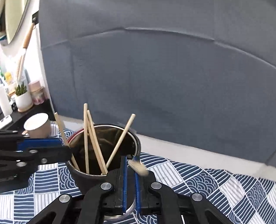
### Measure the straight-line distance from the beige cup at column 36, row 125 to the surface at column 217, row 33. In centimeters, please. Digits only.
56.2

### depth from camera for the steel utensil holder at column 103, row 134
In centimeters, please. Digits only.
21.2

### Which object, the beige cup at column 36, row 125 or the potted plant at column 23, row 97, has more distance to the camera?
potted plant

